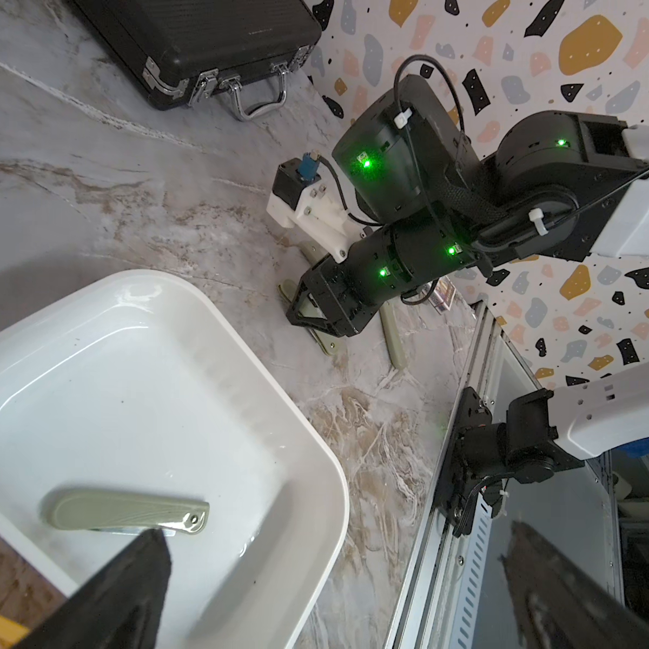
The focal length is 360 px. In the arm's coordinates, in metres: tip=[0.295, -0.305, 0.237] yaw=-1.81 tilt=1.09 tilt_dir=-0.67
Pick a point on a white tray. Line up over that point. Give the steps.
White tray: pixel (121, 393)
Spot straight below the gripper: (136, 541)
Error right in the picture ≈ -0.031 m
Error up in the picture ≈ 0.091 m
Picture right, in the arm's axes = (cos(yaw), sin(yaw)) = (cos(-1.81), sin(-1.81)) = (-0.237, -0.972)
Picture up, in the arm's axes = (-sin(yaw), cos(yaw)) = (0.972, -0.237)
Move = error right * picture right + error up * picture up = -0.031 * (-0.237, -0.972) + 0.091 * (0.972, -0.237) = (0.096, 0.009) m
New position = tip + move = (0.295, -0.305) + (0.096, 0.009) = (0.391, -0.296) m
Length of the move = sqrt(0.096^2 + 0.009^2) = 0.096 m
Already lined up (within 0.02 m)? 0.096 >= 0.02, so no
